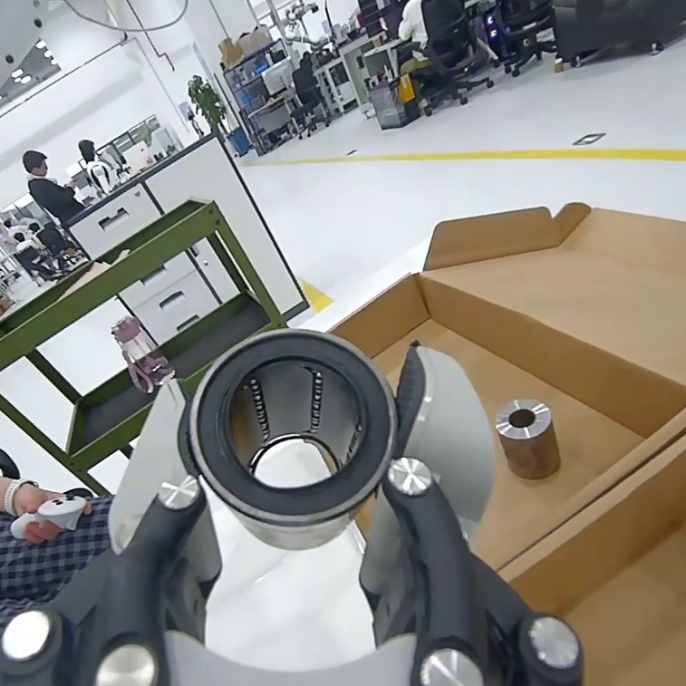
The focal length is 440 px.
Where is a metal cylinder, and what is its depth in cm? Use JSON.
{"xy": [525, 424], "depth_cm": 31.3}
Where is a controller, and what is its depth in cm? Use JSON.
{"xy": [62, 510], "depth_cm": 67.6}
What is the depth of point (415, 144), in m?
3.542
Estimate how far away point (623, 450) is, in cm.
29.8
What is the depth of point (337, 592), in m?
0.340
